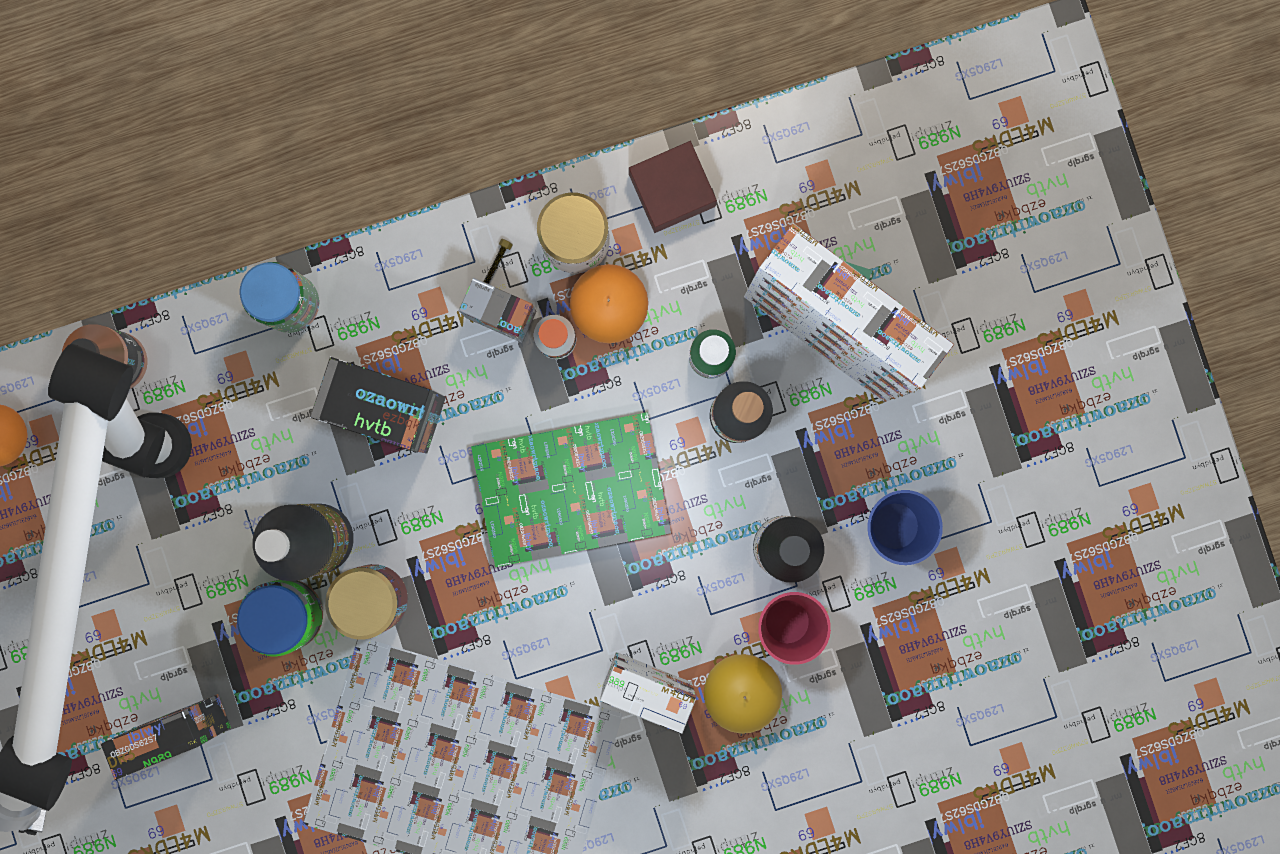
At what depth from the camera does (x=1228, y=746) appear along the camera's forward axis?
91.42 inches

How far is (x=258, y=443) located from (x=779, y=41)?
3.440 feet

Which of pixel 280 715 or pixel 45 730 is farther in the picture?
pixel 280 715

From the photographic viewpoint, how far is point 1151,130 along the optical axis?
2.983 meters

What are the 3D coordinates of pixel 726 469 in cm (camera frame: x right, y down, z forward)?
(9.3, 4.6, 233.1)

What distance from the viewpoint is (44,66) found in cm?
298.6

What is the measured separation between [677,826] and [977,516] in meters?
0.464

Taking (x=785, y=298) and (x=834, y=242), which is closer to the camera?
(x=785, y=298)

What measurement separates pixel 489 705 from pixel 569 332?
413 millimetres

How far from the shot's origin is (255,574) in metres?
2.327

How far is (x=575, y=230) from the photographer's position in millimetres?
2228

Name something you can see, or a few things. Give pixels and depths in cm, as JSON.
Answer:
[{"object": "cup", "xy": [905, 527], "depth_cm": 232.5}]

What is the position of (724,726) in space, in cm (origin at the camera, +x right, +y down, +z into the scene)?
(8.9, 31.5, 226.9)

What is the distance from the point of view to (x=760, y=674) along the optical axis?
2257 mm

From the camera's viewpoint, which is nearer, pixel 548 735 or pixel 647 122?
pixel 548 735

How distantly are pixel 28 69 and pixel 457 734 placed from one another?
1242 mm

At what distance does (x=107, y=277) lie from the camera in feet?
9.767

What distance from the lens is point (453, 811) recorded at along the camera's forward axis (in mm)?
2320
